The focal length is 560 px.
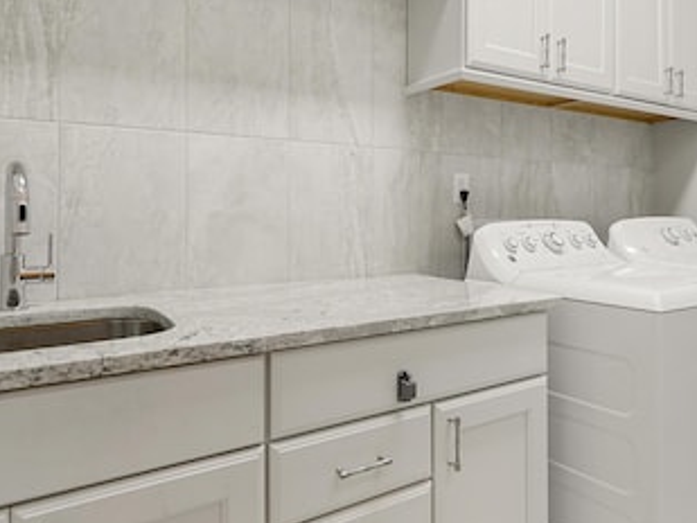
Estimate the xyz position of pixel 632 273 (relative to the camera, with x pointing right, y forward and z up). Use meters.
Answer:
(0.92, 1.74, -0.04)

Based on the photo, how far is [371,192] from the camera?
1867 mm

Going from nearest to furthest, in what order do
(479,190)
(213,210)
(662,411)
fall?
1. (662,411)
2. (213,210)
3. (479,190)

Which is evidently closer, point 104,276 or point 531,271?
point 104,276

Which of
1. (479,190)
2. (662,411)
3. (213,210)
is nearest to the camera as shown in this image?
(662,411)

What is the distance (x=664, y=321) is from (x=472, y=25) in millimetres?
1016

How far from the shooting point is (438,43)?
1.75m

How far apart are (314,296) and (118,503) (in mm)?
695

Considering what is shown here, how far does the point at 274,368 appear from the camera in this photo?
1.06 m

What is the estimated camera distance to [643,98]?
2.11 meters

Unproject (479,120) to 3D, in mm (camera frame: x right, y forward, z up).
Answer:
(512, 2090, 549)

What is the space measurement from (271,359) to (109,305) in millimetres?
561

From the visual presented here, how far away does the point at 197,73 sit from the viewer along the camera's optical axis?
156 cm

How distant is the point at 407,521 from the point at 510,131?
1525mm

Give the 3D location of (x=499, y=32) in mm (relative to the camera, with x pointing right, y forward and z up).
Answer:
(492, 1717, 741)

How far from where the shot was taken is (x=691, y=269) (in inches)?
72.8

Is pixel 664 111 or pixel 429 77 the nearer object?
pixel 429 77

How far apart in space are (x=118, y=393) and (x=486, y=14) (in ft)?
4.84

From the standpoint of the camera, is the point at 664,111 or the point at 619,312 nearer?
the point at 619,312

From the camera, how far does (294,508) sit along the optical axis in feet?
3.58

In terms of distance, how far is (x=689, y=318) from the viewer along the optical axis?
54.2 inches

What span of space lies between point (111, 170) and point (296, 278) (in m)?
0.60

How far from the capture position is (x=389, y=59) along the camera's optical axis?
1.87 m
